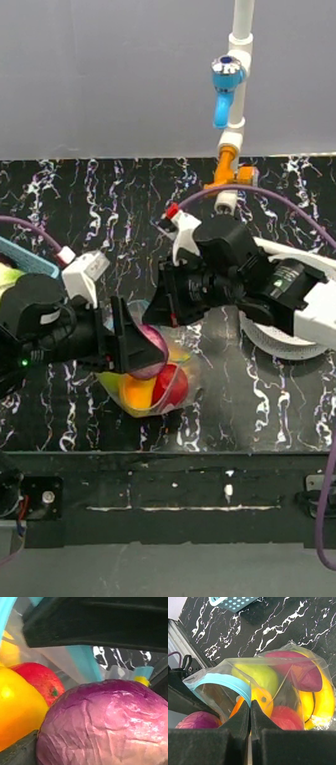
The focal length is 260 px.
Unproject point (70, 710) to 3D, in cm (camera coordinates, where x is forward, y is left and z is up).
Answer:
(11.5, 0.5, -1.3)

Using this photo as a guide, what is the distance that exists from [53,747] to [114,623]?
0.07 meters

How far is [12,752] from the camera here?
0.348ft

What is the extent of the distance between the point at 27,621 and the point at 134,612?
0.05 m

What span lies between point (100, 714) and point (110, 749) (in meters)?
0.01

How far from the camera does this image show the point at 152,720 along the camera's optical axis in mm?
111

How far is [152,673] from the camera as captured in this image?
50.7cm

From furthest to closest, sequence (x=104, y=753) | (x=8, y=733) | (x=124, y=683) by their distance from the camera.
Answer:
1. (x=8, y=733)
2. (x=124, y=683)
3. (x=104, y=753)

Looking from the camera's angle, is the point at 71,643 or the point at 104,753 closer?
the point at 104,753

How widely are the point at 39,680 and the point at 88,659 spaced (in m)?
0.08

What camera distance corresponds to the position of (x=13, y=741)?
18.1cm

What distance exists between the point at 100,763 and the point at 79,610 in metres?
0.07

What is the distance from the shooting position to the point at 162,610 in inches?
4.54

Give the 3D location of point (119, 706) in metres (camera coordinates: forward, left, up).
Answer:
(0.111, -0.015, -0.011)

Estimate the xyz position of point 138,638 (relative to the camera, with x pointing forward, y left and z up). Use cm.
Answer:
(13.3, -2.8, 2.1)

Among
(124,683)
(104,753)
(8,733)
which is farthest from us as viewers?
(8,733)

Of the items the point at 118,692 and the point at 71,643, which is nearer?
the point at 118,692

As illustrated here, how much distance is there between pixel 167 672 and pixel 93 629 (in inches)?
16.80

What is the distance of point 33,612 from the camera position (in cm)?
12.9

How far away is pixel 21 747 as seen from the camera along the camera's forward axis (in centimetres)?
11.3

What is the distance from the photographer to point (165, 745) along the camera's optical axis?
10.9 centimetres

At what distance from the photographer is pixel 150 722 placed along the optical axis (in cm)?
11.0

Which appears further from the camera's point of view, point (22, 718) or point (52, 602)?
point (22, 718)
